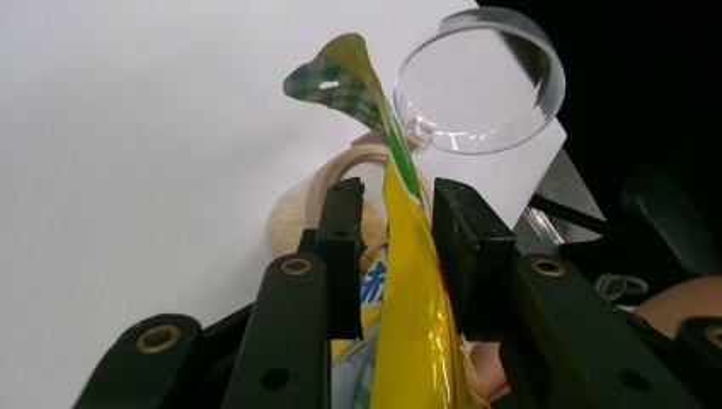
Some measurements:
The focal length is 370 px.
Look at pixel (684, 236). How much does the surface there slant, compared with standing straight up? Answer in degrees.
84 degrees

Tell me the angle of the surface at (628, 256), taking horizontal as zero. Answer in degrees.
67 degrees

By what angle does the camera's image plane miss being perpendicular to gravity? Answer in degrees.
32 degrees

